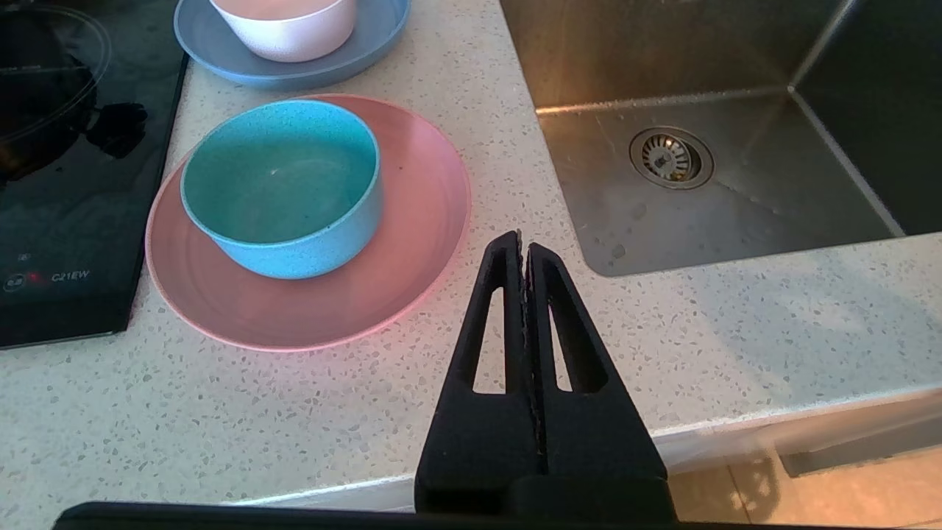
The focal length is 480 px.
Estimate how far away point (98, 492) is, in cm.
22.5
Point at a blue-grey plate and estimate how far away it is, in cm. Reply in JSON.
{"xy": [221, 58], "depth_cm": 35.6}
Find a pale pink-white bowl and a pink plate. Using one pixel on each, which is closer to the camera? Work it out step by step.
Pale pink-white bowl: at (287, 33), depth ≈ 35.8 cm
Pink plate: at (434, 221), depth ≈ 29.1 cm
Compare the depths: 29.1 < 35.8
Closer: pink plate
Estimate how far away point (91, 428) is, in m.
0.241
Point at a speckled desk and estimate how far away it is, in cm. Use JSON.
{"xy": [221, 411], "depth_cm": 24.6}
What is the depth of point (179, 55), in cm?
39.2
